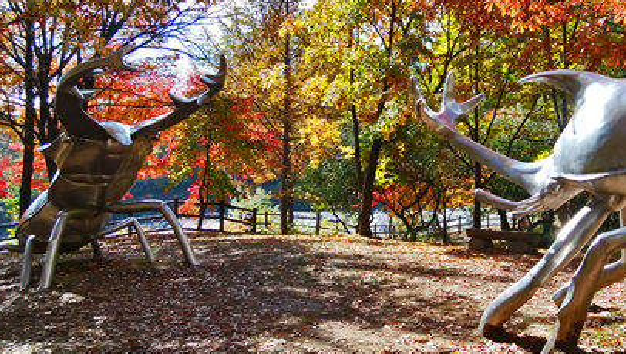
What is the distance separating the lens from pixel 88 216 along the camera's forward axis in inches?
317

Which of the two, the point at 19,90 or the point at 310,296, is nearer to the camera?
the point at 310,296

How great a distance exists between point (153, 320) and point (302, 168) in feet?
47.9

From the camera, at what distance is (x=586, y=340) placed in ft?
13.9

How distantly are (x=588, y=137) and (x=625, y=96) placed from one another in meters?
0.40

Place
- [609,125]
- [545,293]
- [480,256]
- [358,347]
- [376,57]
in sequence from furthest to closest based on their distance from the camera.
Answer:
[376,57] > [480,256] > [545,293] > [358,347] > [609,125]

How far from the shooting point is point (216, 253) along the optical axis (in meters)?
10.5

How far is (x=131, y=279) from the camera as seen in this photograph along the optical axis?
8.04 m

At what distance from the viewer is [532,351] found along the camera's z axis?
415 cm

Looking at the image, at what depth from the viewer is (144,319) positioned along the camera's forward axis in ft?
19.5

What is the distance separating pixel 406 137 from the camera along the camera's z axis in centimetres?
1520

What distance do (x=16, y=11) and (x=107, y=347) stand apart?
9720 millimetres

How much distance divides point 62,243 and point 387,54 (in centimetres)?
790

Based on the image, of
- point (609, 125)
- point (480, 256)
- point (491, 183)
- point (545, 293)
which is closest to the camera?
point (609, 125)

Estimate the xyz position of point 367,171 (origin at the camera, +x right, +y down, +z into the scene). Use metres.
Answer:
(1.59, -0.15, 14.31)

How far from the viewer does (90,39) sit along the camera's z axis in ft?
40.2

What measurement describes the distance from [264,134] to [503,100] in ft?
27.0

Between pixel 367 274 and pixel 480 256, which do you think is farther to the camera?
pixel 480 256

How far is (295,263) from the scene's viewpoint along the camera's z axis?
8889mm

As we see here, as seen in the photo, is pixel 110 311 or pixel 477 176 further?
pixel 477 176

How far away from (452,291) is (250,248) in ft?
17.7

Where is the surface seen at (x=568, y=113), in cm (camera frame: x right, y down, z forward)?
(625, -157, 1168)

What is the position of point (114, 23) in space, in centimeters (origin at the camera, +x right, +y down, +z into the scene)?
(-472, -373, 1309)
